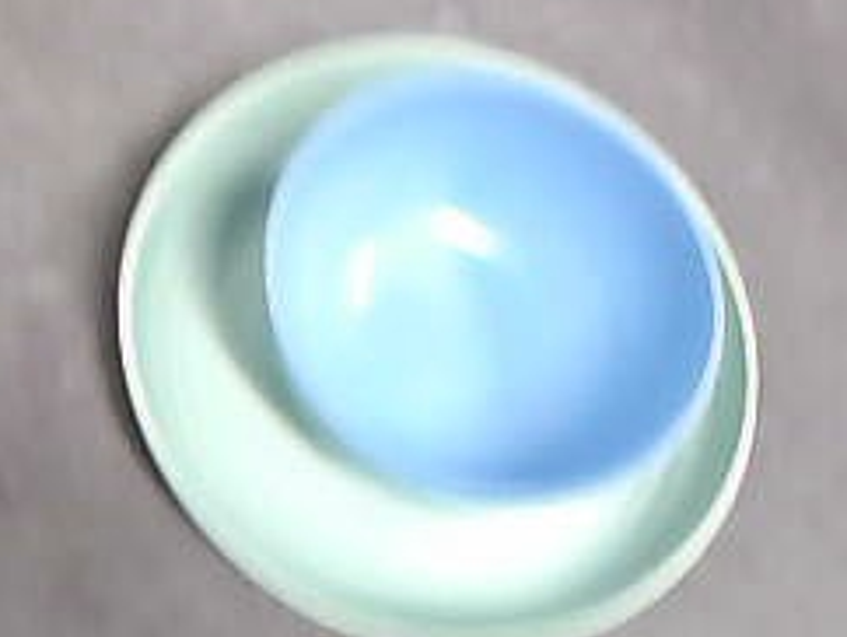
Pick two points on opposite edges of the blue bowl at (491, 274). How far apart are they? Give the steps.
Physical size ≈ 13.0 cm
Opposite edges: (471, 68), (516, 496)
Apparent size = √((516 - 471)² + (496 - 68)²) = 430 px
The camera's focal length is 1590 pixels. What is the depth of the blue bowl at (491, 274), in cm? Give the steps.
Depth = focal length · physical size / apparent size = 1590 · 13.0 / 430 = 48.1 cm
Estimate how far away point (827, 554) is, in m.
0.51
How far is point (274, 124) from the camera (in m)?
0.51
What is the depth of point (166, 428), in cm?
46.2
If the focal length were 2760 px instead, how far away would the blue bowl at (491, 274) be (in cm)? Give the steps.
Depth = focal length · physical size / apparent size = 2760 · 13.0 / 430 = 83.4 cm
